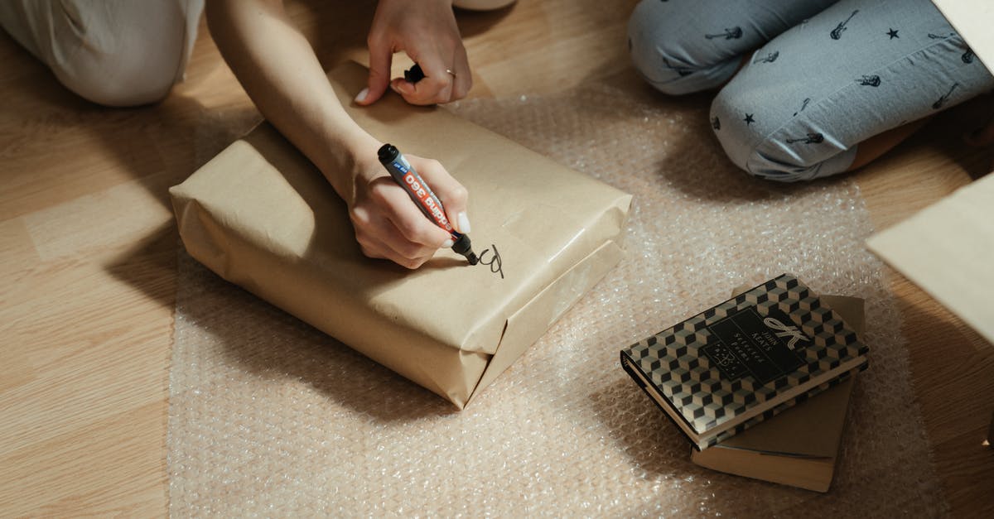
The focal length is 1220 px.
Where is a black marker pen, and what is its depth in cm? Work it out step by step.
Position in the image: (423, 197)
Endpoints: (382, 146), (476, 262)
Size in pixels = √((476 − 382)² + (262 − 146)²) = 149 px
Actual size ≈ 12.1 cm
Distance from the camera = focal length × actual size / size in pixels = 1220 × 12.1 / 149 = 99.1 cm
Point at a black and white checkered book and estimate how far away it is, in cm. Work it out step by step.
Position in the image: (745, 360)
Endpoints: (643, 388), (850, 328)
Size in pixels = √((850 − 643)² + (388 − 328)²) = 216 px
Actual size ≈ 17.9 cm
Distance from the camera = focal length × actual size / size in pixels = 1220 × 17.9 / 216 = 101.1 cm
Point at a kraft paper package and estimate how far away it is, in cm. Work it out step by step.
Position in the image: (384, 297)
Endpoints: (174, 206), (607, 270)
Size in pixels = √((607 − 174)² + (270 − 206)²) = 438 px
Actual size ≈ 38.6 cm
Distance from the camera = focal length × actual size / size in pixels = 1220 × 38.6 / 438 = 107.5 cm
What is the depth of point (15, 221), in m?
1.243
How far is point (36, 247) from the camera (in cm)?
122.1
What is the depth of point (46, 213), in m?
1.248
